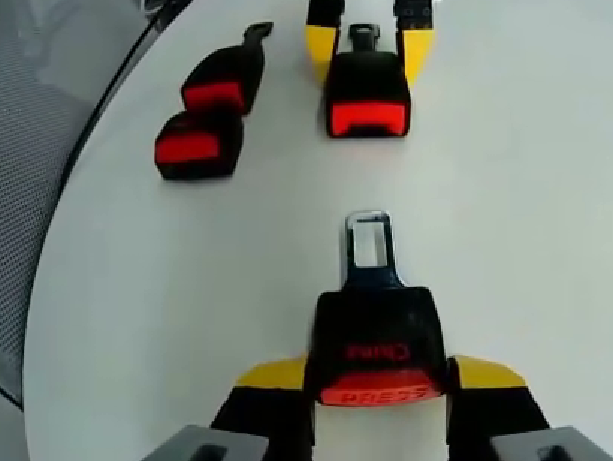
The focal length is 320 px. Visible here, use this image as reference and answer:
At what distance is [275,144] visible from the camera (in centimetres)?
19.6

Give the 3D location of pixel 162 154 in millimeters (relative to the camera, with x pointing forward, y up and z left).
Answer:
(176, 44, 90)

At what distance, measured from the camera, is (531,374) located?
108mm

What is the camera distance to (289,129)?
202mm

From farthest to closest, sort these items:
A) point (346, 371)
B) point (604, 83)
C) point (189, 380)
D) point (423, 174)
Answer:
1. point (604, 83)
2. point (423, 174)
3. point (189, 380)
4. point (346, 371)

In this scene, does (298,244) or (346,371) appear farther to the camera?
(298,244)

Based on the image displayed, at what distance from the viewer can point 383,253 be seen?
136 mm

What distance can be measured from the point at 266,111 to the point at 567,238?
0.212 m

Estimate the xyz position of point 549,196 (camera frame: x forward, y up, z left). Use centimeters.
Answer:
(14.9, 2.1, -14.3)

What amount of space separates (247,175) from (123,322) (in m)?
0.114

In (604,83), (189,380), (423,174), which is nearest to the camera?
(189,380)

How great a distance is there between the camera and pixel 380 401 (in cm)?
10.1

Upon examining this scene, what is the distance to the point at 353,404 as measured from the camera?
0.104 m

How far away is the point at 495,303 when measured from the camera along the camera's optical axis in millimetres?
128

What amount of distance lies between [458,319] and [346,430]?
71 millimetres

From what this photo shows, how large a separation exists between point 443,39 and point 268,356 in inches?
11.66

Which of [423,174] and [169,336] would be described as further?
[423,174]

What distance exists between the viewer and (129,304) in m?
0.158

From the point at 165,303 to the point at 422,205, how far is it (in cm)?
14.7

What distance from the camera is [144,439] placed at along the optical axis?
0.121 metres

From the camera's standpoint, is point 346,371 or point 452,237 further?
point 452,237

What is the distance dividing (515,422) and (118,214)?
0.233 meters

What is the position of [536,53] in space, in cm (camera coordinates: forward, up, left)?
(22.2, 18.5, -22.2)
